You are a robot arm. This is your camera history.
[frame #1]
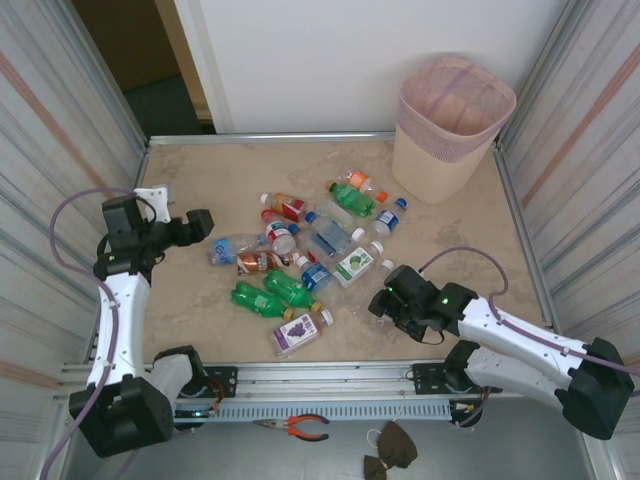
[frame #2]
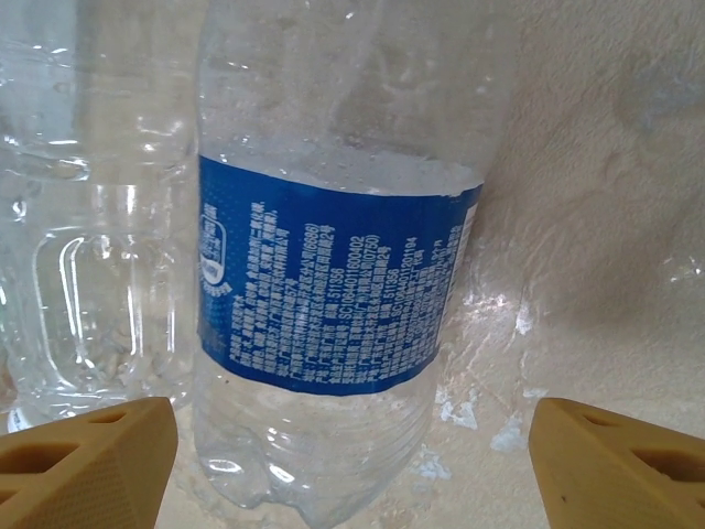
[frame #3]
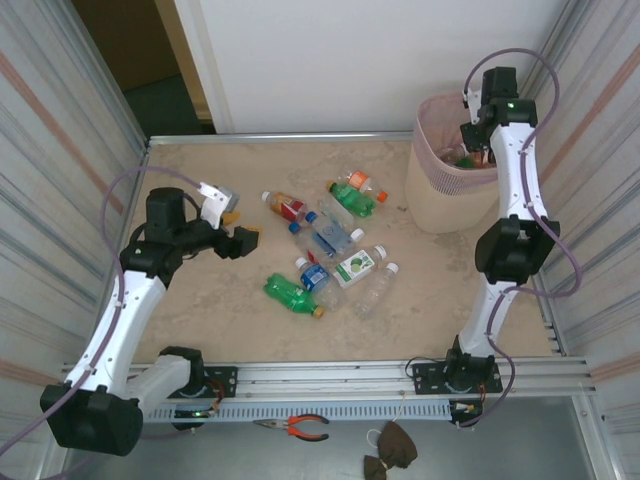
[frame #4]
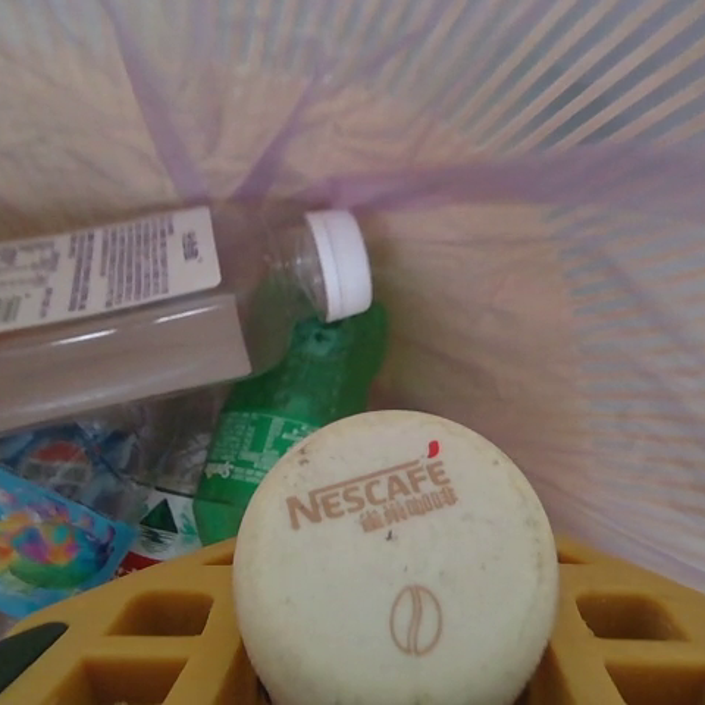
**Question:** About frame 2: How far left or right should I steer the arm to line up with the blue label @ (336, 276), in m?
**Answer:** Left: 0.003 m.

